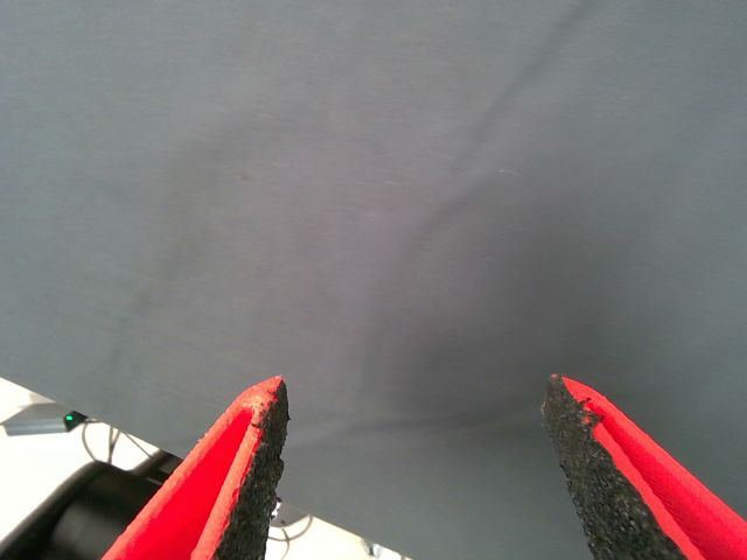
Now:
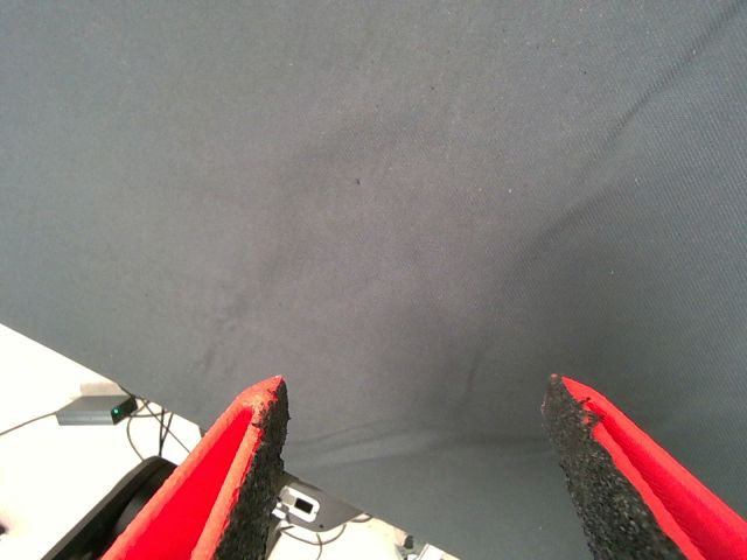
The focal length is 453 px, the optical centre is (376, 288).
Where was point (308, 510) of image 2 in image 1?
hidden
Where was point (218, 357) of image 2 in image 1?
[124, 356]
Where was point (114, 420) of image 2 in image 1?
[68, 427]
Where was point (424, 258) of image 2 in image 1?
[315, 250]
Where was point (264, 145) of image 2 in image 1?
[152, 142]
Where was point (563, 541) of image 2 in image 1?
[466, 517]
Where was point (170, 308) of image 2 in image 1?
[72, 308]
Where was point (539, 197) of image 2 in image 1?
[419, 189]
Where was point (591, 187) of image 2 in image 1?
[466, 178]
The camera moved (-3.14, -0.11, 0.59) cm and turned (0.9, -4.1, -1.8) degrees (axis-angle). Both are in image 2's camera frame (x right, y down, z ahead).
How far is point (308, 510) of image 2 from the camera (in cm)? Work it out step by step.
Same point in image 1: hidden, so can't triangulate
Depth by eye ≈ 98.1 cm
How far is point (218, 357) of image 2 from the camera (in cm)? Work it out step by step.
Same point in image 1: (124, 356)
Lens distortion: small
With the camera's turn undone = (124, 356) rotated by (-0.9, 4.1, 1.8) degrees = (162, 354)
Shift in x = 162 - 218 = -56 px
Pixels from centre = 162 - 376 = -214 px
Depth = (focal length × move right - pixels from centre × move ahead) / shift = (453 × (-3.14) - (-214) × 0.59) / (-56) = (-1422.42 - (-126.26)) / (-56) = -1296.16 / (-56) = 23.1 cm
